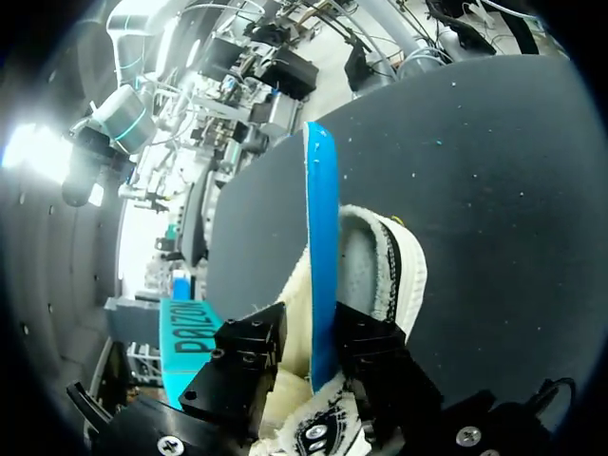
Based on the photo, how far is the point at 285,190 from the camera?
0.906ft

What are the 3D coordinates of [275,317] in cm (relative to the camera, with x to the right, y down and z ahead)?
(-1.6, 4.0, 8.9)

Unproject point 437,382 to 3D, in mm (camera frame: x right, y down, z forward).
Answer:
(88, 103, 88)

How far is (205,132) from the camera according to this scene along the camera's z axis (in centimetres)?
287.5

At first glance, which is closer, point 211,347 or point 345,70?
point 211,347

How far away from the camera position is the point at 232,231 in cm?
43.1

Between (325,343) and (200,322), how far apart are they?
1.389 feet

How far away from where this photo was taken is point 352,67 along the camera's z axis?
653mm

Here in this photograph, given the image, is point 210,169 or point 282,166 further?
point 210,169

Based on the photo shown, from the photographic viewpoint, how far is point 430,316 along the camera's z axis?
0.108 metres

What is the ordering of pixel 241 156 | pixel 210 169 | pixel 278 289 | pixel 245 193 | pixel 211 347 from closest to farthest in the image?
pixel 278 289
pixel 211 347
pixel 245 193
pixel 210 169
pixel 241 156

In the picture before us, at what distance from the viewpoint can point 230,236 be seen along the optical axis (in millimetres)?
439

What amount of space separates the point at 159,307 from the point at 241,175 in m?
1.631

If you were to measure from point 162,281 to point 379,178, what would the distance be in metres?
5.120

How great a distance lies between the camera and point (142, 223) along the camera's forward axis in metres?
3.257

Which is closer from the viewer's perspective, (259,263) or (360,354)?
(360,354)

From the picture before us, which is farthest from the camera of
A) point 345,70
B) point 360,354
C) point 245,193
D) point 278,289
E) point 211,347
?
point 345,70

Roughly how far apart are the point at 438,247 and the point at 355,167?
0.108m

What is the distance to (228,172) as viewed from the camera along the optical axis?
310.7 cm

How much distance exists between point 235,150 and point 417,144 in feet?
10.680

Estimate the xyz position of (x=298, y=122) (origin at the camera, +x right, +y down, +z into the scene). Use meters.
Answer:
(-0.106, -1.114, 1.795)

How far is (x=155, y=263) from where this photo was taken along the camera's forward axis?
354.2cm

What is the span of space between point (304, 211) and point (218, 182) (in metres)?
1.193
